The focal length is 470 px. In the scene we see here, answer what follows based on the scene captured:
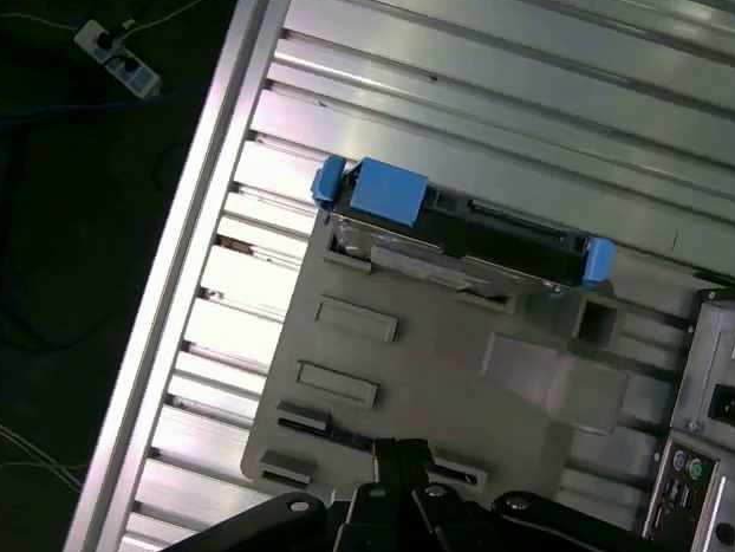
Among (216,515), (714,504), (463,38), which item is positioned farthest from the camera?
(463,38)

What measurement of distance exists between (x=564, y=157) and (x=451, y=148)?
8.2 centimetres

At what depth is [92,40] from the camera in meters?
1.154

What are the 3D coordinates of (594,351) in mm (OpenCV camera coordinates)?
(163, 54, 333)

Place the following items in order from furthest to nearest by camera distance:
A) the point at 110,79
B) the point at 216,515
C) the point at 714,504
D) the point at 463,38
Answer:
the point at 110,79, the point at 463,38, the point at 216,515, the point at 714,504

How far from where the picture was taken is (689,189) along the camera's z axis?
1.118 ft

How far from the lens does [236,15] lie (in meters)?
0.345

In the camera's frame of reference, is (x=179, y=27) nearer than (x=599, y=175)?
No

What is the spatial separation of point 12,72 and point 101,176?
339 mm

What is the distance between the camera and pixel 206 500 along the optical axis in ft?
1.084

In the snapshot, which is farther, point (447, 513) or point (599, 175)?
point (599, 175)

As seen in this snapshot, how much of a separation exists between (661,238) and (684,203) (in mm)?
31

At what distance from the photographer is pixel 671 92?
13.54 inches

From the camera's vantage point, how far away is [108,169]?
1.169 metres

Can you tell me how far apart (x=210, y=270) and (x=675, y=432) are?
0.344 metres

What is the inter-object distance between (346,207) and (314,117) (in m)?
0.184

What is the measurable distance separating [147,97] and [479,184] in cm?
111.6

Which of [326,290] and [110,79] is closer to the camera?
[326,290]

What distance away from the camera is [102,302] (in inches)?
45.68

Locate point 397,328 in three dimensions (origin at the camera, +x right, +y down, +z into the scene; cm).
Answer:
(2.1, 3.6, 32.7)

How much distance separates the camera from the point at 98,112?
1.173 m

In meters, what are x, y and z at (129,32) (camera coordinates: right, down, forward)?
(-0.598, -0.611, 1.172)

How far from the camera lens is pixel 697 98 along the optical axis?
1.126 feet
